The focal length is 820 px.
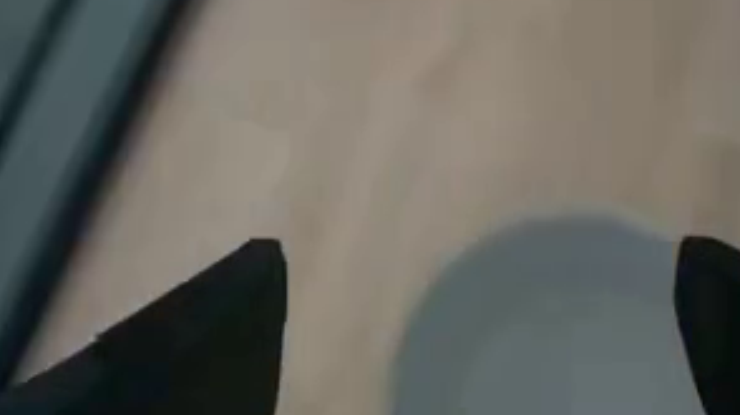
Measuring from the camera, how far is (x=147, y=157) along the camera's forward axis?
1.861ft

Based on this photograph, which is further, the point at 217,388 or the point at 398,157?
the point at 398,157

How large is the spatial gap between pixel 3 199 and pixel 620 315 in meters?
1.460

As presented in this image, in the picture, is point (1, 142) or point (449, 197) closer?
point (449, 197)

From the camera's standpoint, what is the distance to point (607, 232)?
1.280 ft

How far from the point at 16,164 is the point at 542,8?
1.393 m

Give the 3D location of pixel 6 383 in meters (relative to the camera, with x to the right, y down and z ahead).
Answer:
(-0.232, 0.112, 0.544)

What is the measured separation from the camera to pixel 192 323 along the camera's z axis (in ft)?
0.265

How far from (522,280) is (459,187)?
0.069 meters

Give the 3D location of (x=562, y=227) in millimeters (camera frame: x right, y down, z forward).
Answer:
(96, 10, 402)

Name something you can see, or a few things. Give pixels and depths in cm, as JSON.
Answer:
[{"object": "bowl", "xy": [575, 396], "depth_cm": 41.6}]

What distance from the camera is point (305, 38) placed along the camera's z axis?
0.546m

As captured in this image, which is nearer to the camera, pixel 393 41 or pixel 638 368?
pixel 638 368

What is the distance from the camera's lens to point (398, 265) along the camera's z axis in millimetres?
474

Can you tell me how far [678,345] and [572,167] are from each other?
0.110 m

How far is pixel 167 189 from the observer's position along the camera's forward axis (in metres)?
0.552

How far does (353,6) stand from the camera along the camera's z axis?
540 millimetres

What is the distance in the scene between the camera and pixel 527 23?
0.488m
